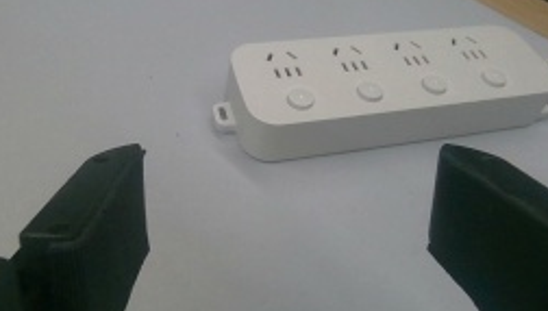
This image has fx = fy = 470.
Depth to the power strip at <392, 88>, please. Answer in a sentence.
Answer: Seen from the camera, the power strip at <392, 88> lies at a depth of 0.276 metres.
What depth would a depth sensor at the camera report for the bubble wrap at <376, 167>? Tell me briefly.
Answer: I can't see the bubble wrap here.
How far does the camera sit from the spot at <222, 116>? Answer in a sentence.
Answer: The spot at <222, 116> appears at a camera distance of 0.277 metres.
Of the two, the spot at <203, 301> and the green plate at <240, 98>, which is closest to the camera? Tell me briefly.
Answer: I can't spot any green plate.
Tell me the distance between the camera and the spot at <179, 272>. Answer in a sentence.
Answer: Measured from the camera, the spot at <179, 272> is 0.217 metres away.
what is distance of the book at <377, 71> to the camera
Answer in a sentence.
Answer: I can't answer that: there isn't a book in the photo.
